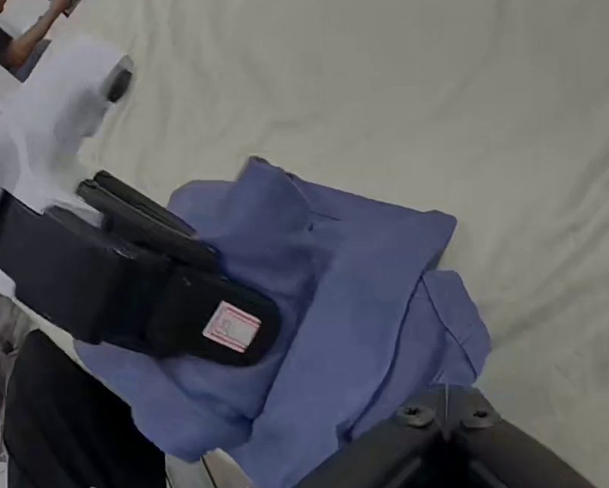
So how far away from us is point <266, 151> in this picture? 33.7 cm
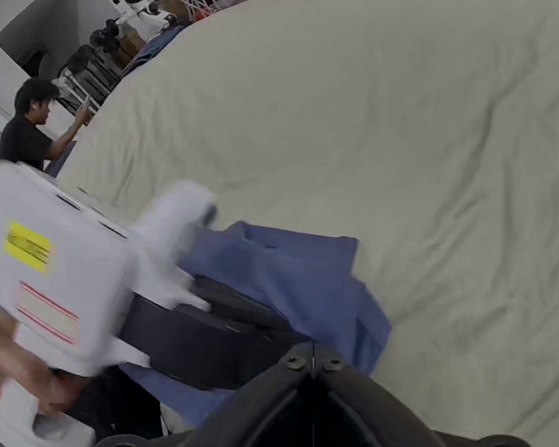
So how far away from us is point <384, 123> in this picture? 26.0 cm
